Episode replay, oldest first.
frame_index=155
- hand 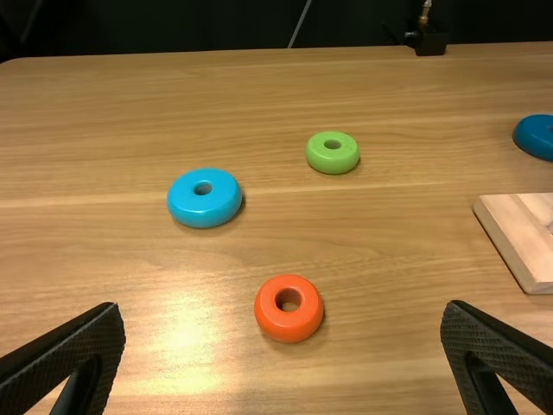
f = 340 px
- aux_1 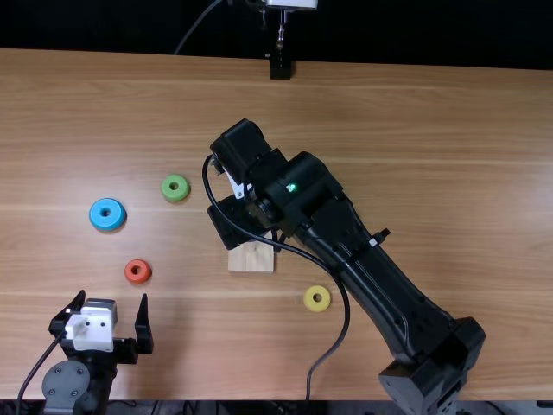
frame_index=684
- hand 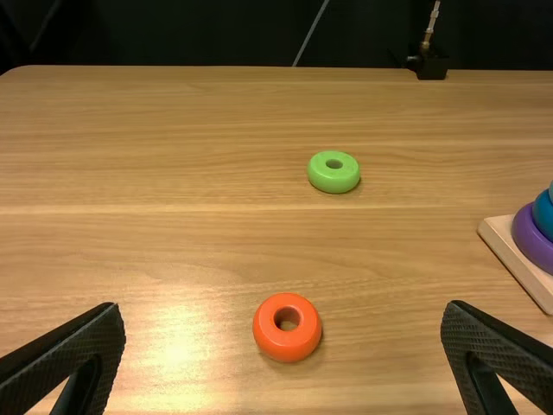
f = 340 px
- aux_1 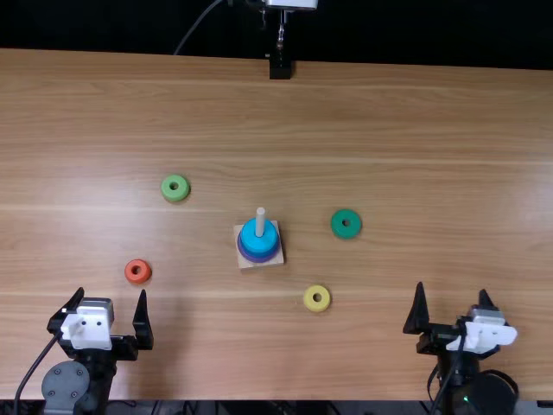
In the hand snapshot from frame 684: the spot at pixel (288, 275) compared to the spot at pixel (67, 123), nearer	the spot at pixel (288, 275)
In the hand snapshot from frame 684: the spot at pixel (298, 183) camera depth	0.34 meters
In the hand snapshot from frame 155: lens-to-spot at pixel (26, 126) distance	0.40 meters
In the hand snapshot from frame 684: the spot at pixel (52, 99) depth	0.47 meters
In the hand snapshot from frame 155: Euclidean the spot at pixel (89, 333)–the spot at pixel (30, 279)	0.23 meters
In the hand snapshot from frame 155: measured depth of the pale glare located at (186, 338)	0.21 meters
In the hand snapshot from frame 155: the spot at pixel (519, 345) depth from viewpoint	0.06 meters
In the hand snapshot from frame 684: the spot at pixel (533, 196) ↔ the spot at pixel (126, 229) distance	0.39 meters
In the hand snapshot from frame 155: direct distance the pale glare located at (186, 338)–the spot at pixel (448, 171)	0.28 meters
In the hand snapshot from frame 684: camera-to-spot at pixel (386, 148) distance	0.39 meters
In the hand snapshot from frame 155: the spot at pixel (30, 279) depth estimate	0.25 meters
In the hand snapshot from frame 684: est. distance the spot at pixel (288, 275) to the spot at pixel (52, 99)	0.43 meters
